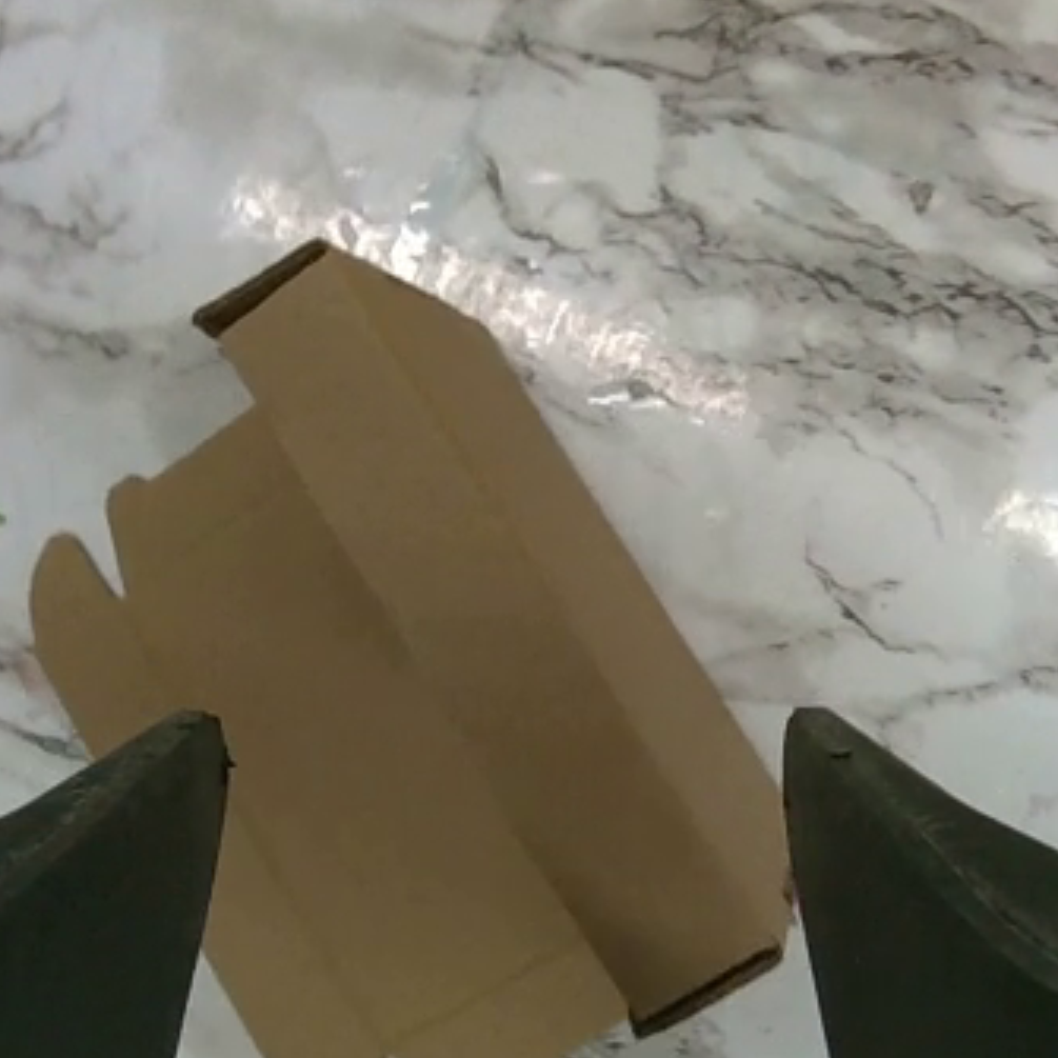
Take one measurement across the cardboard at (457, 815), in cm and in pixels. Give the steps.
Actual size ≈ 15.7 cm
Opposite edges: (232, 428), (586, 1037)
Size in pixels = √((586 - 232)² + (1037 - 428)²) = 704 px
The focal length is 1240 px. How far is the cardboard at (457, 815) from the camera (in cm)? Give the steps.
Distance from the camera = focal length × actual size / size in pixels = 1240 × 15.7 / 704 = 27.7 cm
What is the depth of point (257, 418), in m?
0.285
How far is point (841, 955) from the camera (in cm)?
11.6
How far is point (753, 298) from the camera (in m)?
0.262
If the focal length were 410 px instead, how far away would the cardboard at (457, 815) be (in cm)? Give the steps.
Distance from the camera = focal length × actual size / size in pixels = 410 × 15.7 / 704 = 9.1 cm
